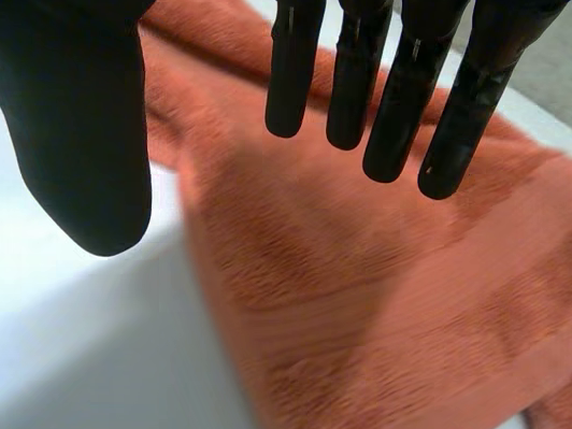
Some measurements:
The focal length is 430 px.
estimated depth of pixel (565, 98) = 24 in
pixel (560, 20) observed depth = 22 in
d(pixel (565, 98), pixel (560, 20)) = 4 in
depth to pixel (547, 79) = 24 in
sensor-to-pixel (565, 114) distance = 24 in
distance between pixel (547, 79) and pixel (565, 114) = 2 in
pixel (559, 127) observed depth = 23 in
